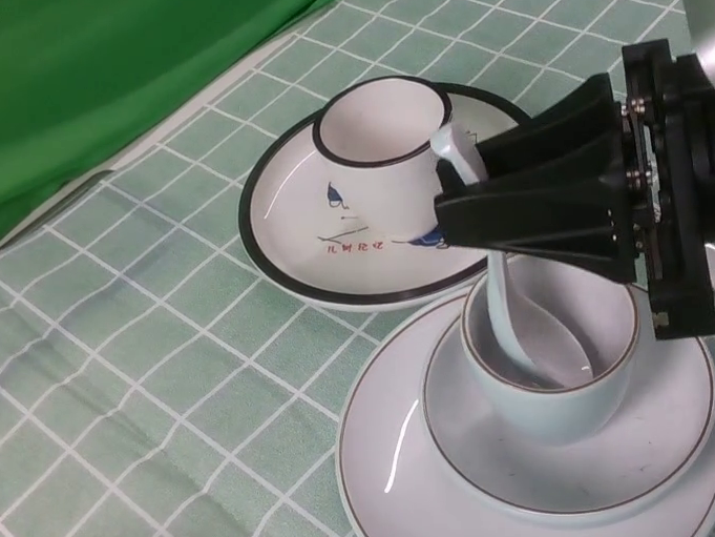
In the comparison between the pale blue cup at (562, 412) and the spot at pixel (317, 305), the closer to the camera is the pale blue cup at (562, 412).
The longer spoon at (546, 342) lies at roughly 40.0 centimeters from the camera.
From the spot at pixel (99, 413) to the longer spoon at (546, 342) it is 25.3 centimeters.
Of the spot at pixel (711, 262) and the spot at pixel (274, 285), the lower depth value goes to the spot at pixel (711, 262).
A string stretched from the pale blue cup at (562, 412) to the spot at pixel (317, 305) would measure 17.7 centimeters.
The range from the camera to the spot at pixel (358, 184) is 49.8 centimeters.
